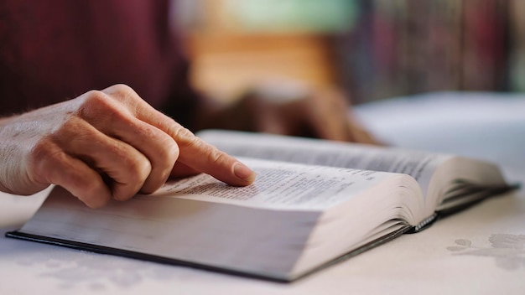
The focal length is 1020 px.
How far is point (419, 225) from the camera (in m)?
0.583
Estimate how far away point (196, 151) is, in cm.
57.3
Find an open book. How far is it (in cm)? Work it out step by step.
Location: (275, 206)
Edge pixels: (11, 235), (501, 181)
Apparent size = sqrt((501 - 11)^2 + (235 - 181)^2) = 493 px
Physical size ≈ 27.0 cm
Distance from the camera = focal length * physical size / apparent size = 1020 * 27.0 / 493 = 55.9 cm
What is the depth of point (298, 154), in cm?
69.4
